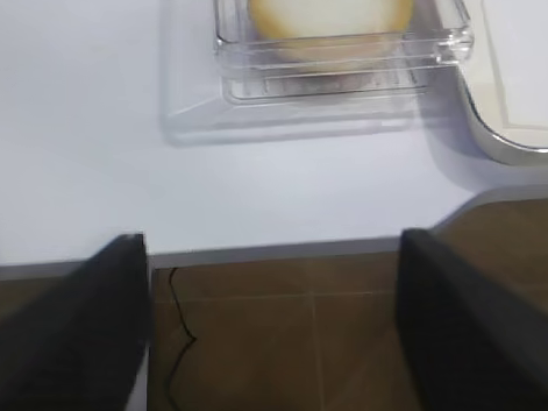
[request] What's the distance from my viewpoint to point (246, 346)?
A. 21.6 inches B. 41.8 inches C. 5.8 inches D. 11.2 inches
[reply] B
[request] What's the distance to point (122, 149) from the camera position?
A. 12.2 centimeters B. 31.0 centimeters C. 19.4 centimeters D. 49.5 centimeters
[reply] B
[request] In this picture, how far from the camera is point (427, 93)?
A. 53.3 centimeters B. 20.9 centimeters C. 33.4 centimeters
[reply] C
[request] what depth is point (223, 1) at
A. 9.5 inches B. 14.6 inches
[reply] B
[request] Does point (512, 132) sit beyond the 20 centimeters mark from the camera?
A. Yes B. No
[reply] A
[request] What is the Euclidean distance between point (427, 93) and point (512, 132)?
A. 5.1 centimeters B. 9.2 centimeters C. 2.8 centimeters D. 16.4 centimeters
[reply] A
